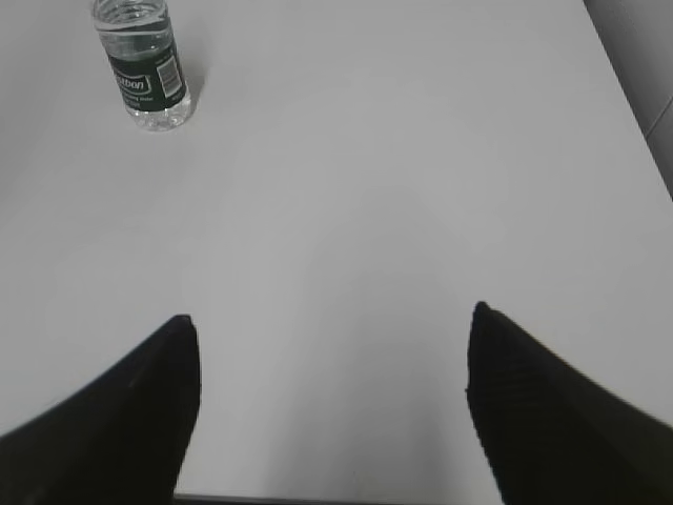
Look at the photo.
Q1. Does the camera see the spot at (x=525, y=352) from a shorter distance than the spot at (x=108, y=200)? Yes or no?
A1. Yes

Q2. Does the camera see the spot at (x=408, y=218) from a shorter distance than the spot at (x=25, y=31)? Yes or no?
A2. Yes

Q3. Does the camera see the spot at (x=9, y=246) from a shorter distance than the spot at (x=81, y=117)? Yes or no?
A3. Yes

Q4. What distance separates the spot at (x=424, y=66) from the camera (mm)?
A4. 545 mm

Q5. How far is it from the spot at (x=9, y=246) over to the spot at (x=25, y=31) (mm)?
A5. 299 mm

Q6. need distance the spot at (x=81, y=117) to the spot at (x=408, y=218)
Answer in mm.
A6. 322 mm

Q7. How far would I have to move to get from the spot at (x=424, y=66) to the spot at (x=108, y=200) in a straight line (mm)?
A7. 337 mm

